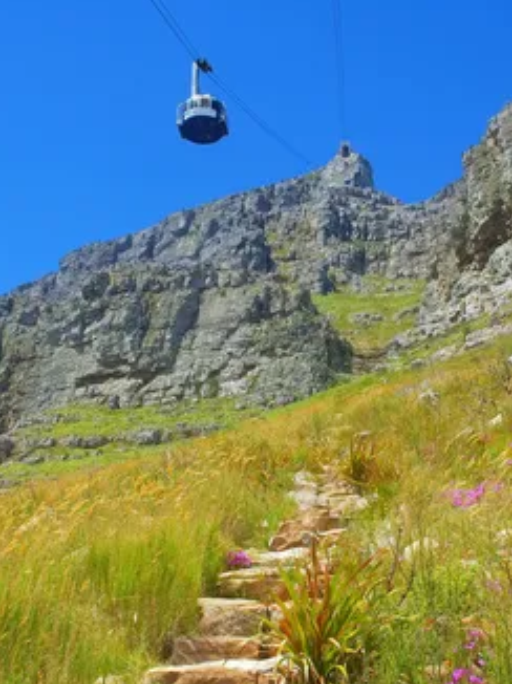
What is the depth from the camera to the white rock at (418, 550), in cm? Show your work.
Opposite edges: (402, 558), (438, 542)
Real size parallel to the image plane ≈ 24.6 cm
Size in pixels = √((438 - 402)² + (558 - 542)²) = 39 px
Focal length ≈ 780 px
Depth = focal length · real size / size in pixels = 780 · 24.6 / 39 = 492.0 cm
